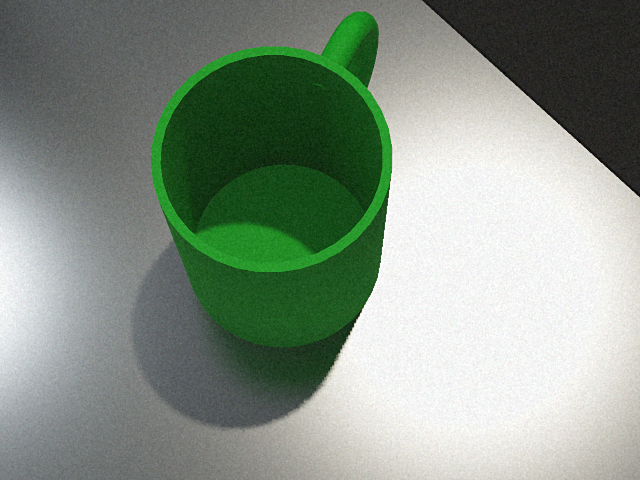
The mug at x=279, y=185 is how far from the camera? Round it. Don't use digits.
Fifty centimetres.
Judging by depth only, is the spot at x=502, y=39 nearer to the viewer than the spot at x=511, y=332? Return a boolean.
False
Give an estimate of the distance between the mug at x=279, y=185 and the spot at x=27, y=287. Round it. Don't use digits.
Ten centimetres.
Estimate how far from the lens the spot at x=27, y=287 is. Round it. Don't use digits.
Forty-nine centimetres.
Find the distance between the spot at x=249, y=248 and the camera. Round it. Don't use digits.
Forty-nine centimetres.
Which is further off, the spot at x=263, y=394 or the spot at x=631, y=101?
The spot at x=631, y=101.
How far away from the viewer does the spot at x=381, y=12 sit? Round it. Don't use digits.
Fifty-two centimetres.
